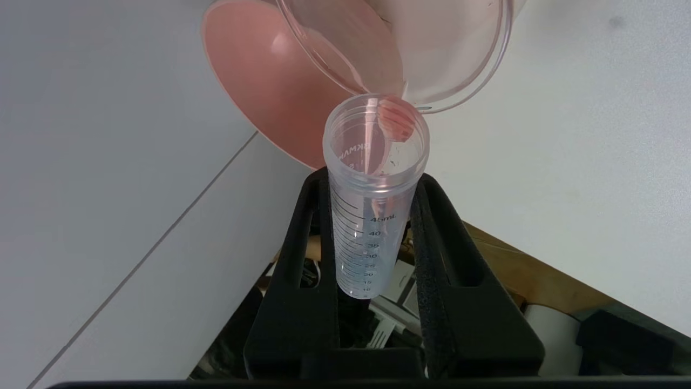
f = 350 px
deeper object, the spot at <45, 332> vs the spot at <163, 276>: spot at <163, 276>
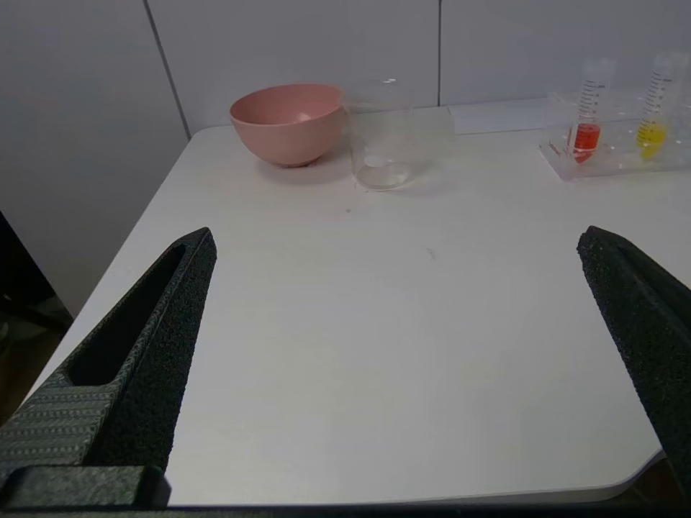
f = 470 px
deeper object, the spot at <527, 488> vs the spot at <131, 270>: spot at <131, 270>
